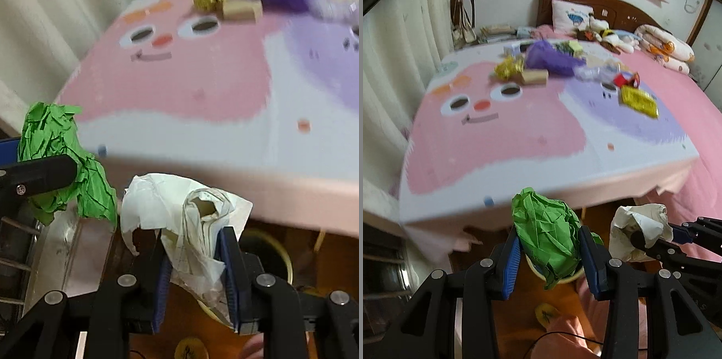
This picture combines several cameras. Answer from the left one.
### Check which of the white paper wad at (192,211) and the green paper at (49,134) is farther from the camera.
The green paper.

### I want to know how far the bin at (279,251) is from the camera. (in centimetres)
54.4 centimetres.

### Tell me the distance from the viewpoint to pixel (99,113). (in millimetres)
293 millimetres.

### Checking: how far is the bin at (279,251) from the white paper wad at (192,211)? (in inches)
20.6 inches.

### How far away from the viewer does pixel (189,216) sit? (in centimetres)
10.8 centimetres.

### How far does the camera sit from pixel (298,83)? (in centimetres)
22.0 centimetres.

